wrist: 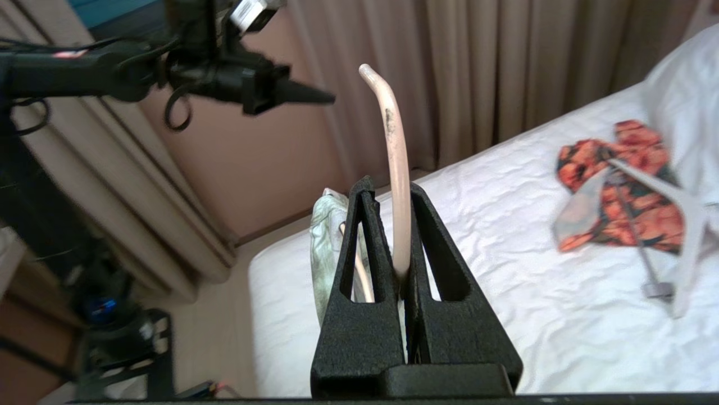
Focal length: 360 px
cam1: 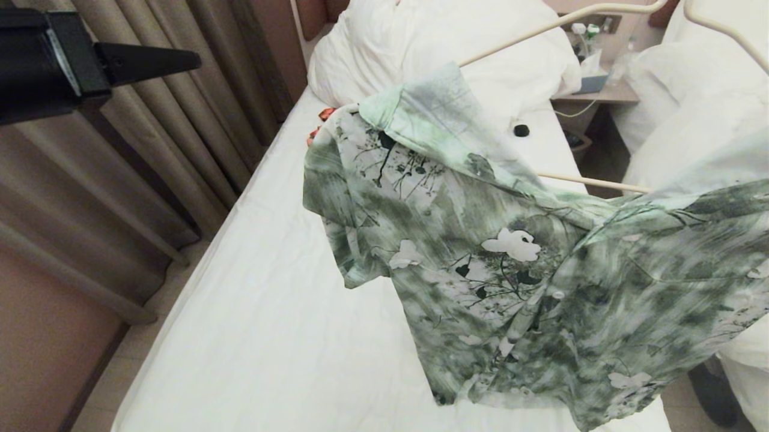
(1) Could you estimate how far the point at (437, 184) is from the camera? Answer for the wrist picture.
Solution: About 3.7 ft
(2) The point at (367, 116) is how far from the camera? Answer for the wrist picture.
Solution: About 6.2 ft
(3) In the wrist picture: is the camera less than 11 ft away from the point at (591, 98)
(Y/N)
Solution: Y
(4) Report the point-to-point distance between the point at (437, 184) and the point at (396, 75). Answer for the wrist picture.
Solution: About 2.9 ft
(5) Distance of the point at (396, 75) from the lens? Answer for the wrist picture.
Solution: About 5.9 ft
